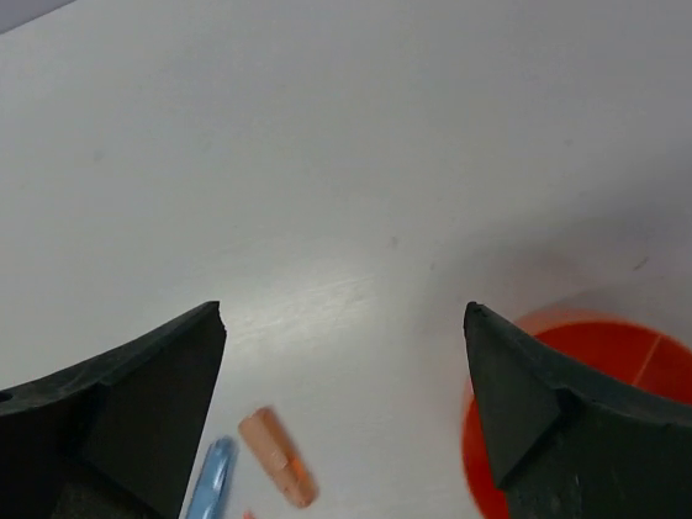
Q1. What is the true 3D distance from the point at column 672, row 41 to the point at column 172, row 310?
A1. ~43.7 centimeters

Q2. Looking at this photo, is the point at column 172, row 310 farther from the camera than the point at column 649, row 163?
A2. Yes

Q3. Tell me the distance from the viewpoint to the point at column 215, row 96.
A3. ~40.6 centimeters

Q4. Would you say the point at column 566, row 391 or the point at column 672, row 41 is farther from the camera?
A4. The point at column 672, row 41

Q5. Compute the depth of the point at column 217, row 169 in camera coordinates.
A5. ~40.5 centimeters

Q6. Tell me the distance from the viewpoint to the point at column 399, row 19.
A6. ~37.4 centimeters

